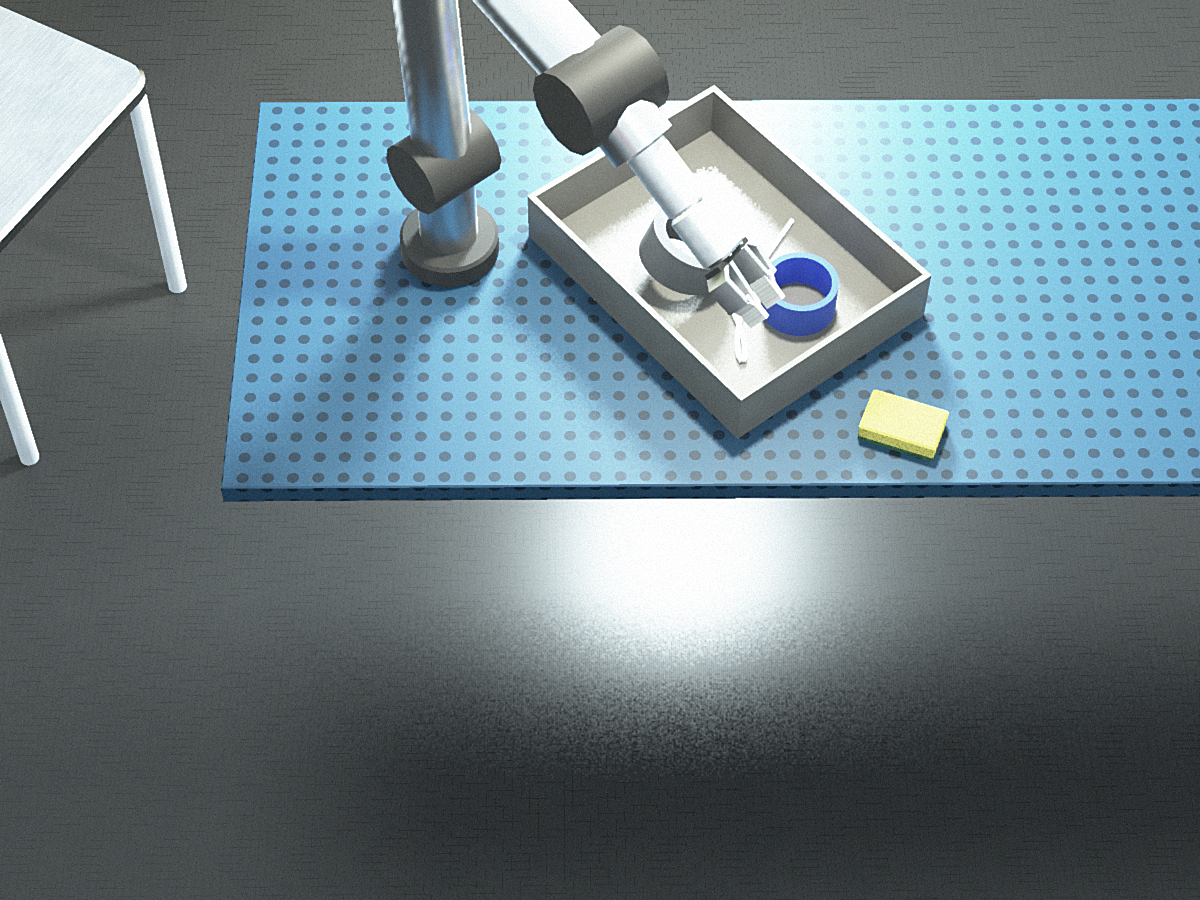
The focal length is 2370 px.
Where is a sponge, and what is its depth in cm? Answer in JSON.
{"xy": [902, 425], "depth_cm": 276.4}
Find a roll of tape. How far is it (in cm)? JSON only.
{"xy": [809, 275], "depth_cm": 290.3}
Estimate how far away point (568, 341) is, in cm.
286.7
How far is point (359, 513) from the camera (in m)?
3.480
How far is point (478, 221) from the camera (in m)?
2.931
